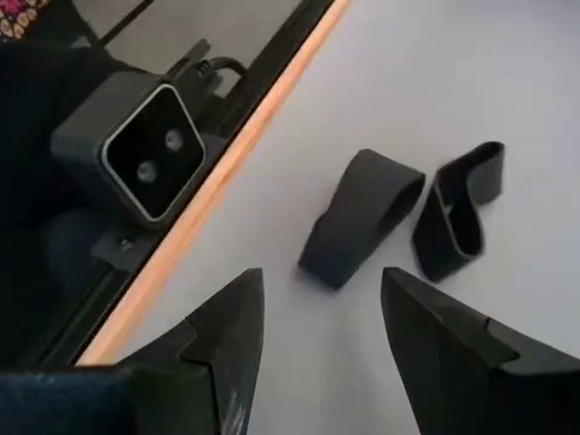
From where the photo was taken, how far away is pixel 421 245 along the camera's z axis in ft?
0.484

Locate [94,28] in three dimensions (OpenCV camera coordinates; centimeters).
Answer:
(-96.3, -93.3, 192.7)

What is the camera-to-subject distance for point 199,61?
0.178 m

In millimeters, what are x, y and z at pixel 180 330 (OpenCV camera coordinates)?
(-19, 20, 70)

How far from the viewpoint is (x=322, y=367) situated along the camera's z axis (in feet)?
0.432

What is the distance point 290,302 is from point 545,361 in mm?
95

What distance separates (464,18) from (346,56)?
0.076m

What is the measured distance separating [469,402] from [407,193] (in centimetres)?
9.4

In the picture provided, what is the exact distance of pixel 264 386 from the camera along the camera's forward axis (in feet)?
0.429

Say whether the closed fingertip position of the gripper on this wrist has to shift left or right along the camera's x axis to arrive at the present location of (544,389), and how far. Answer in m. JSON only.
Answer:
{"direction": "right", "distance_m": 0.021}

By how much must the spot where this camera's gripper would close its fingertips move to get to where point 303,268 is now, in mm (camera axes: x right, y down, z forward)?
(-5, 1, 43)

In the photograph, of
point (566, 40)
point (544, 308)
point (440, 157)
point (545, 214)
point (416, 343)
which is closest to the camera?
point (416, 343)

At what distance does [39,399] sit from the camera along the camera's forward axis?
3.6 centimetres

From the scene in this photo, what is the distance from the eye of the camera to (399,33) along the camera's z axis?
23.4cm

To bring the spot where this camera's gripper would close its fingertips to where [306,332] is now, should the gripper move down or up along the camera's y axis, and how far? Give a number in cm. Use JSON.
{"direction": "down", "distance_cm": 2.2}

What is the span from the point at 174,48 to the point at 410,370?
190.9 centimetres

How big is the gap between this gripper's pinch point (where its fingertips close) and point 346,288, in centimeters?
4.0

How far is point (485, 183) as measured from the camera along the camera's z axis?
152mm

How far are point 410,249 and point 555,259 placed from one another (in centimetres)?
5.1

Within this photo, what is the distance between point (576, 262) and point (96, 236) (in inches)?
7.53

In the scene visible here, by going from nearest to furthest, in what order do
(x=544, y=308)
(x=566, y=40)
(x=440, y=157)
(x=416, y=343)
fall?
(x=416, y=343), (x=544, y=308), (x=440, y=157), (x=566, y=40)

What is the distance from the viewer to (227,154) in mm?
191

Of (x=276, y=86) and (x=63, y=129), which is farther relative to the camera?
(x=276, y=86)

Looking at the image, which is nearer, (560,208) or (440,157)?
(560,208)

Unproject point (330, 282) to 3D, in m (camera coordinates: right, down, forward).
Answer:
(0.015, 0.024, 0.145)

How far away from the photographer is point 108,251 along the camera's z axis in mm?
164

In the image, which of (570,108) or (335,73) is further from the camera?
(335,73)
